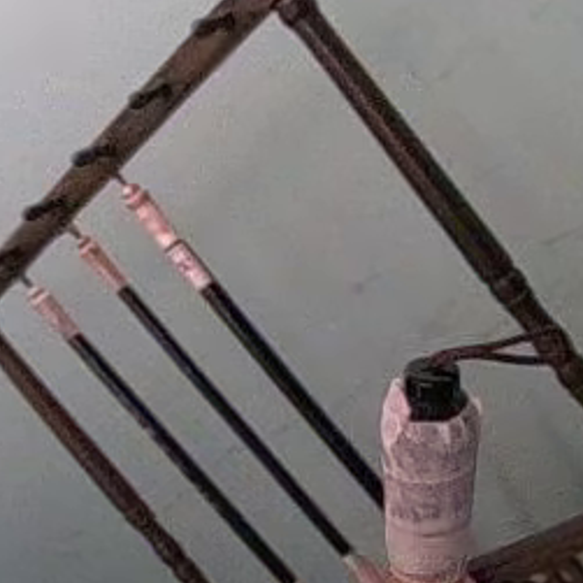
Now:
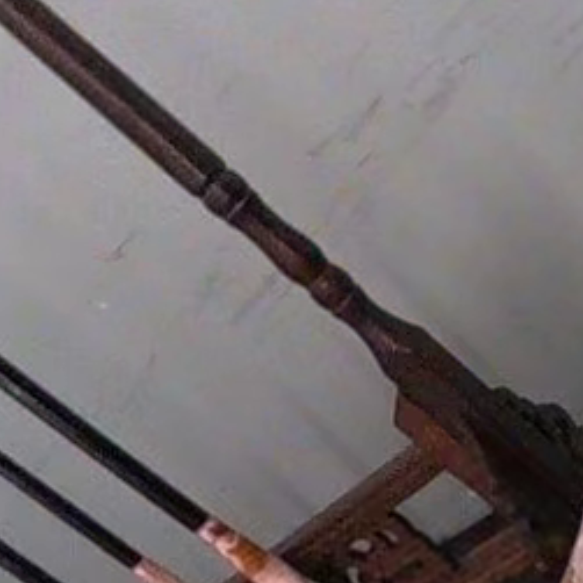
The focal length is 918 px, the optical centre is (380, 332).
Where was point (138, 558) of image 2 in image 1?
[349, 549]
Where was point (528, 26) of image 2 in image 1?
out of view
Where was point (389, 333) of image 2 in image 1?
out of view
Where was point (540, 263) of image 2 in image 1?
out of view
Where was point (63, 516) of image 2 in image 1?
[299, 502]
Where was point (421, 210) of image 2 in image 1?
out of view
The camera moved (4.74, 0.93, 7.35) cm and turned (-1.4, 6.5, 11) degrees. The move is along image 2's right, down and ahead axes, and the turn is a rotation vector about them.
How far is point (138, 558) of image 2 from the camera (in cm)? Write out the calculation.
In image 1: (349, 549)
Lens distortion: small
Without the rotation = (349, 549) rotated by (1.4, -6.5, -11) degrees = (285, 539)
Parallax in x = 285 - 138 = 147 px
Pixels from centre = 285 - 380 = -95 px
Depth = (focal length * move right - pixels from centre * move ahead) / parallax = (918 * 4.74 - (-95) * 7.35) / 147 = (4351.32 - (-698.25)) / 147 = 5049.57 / 147 = 34.4 cm
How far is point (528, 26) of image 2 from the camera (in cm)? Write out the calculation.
In image 1: out of view, so can't triangulate
Estimated depth: about 32.5 cm
